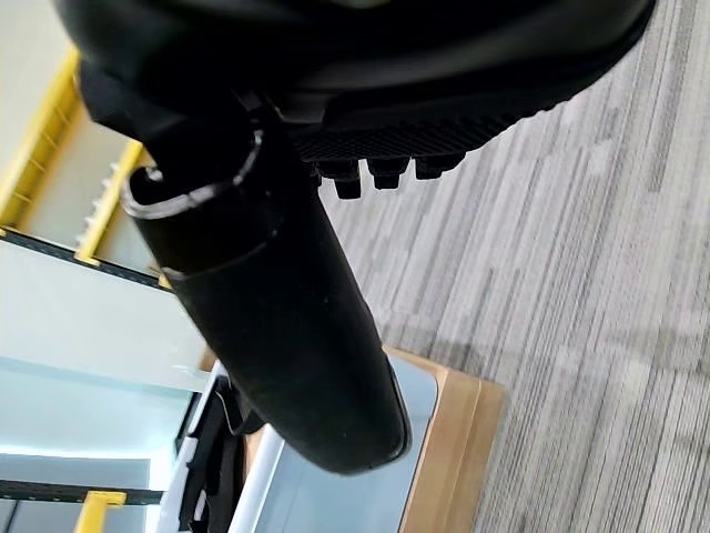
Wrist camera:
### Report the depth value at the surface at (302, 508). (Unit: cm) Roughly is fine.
~41cm.

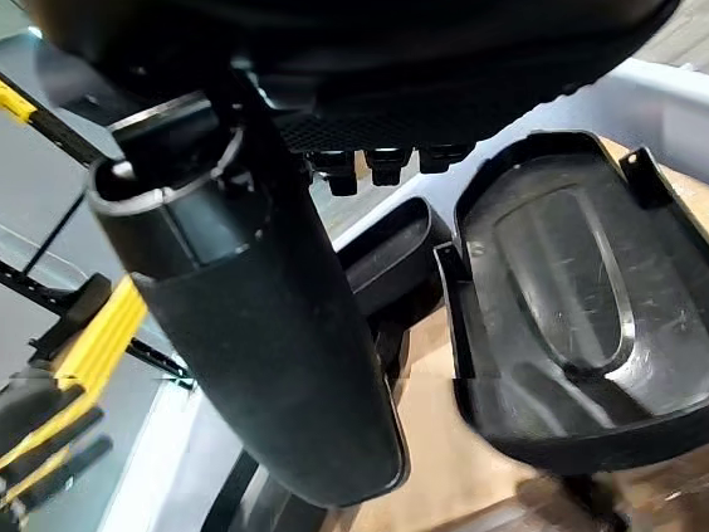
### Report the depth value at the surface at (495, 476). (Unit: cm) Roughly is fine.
~22cm.

